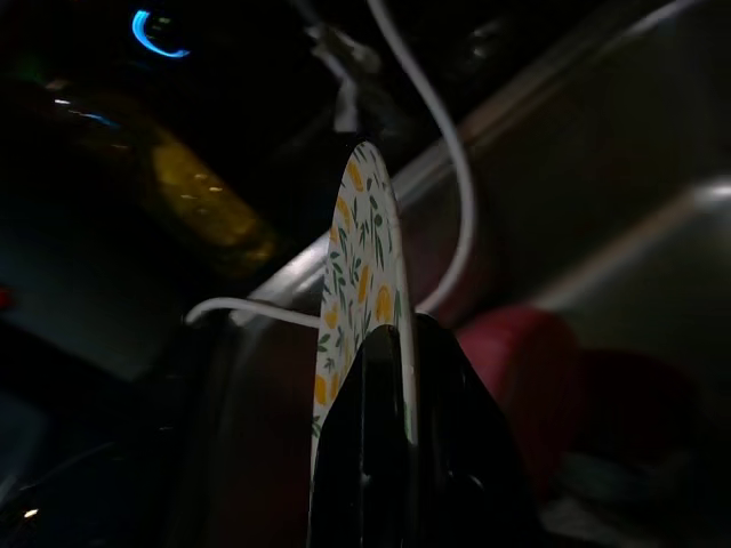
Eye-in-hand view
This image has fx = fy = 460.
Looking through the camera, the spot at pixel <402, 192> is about 406 mm away.
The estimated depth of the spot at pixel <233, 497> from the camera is 321 mm.
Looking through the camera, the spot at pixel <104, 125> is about 393 mm away.
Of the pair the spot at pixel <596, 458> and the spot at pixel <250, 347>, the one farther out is the spot at pixel <250, 347>.
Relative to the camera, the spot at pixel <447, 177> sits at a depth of 400 mm.
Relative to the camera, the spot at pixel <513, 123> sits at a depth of 382 mm.
